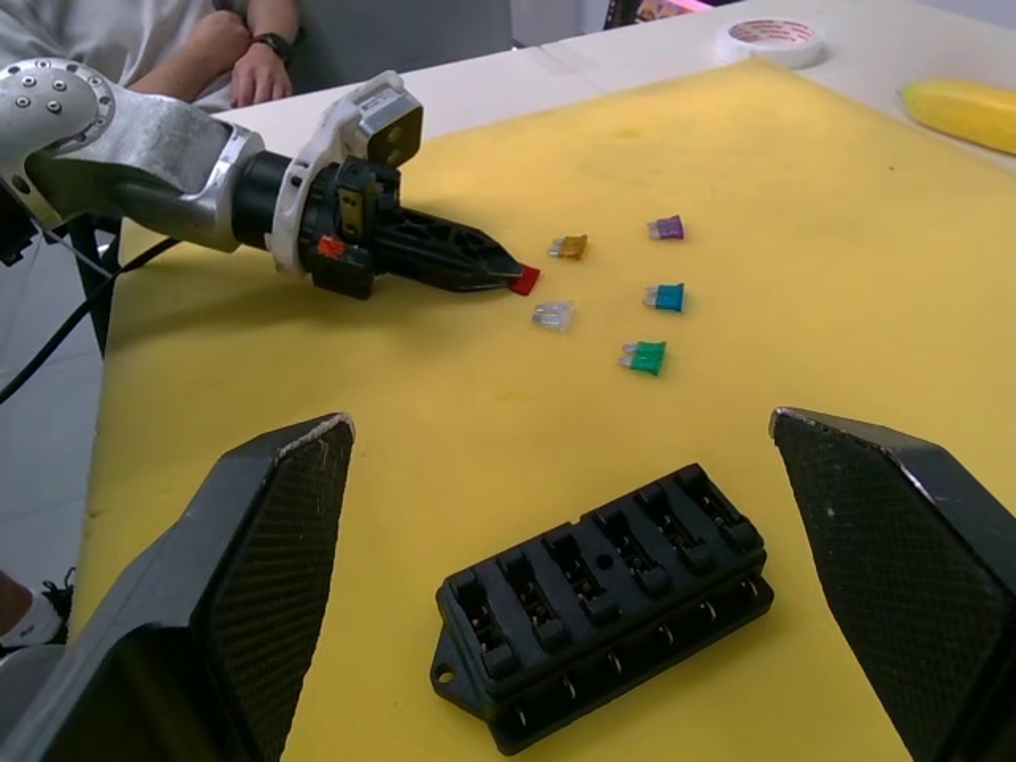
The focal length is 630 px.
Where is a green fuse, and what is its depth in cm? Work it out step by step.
Location: (643, 356)
Endpoints: (623, 350), (662, 358)
Size in pixels = sqrt((662 - 623)^2 + (358 - 350)^2) = 40 px
True size: about 1.8 cm
Depth = focal length * true size / size in pixels = 630 * 1.8 / 40 = 28.4 cm
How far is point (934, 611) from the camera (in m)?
0.066
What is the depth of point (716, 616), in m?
0.181
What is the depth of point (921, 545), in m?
0.068
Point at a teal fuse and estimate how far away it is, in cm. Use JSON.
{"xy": [664, 297], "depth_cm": 30.2}
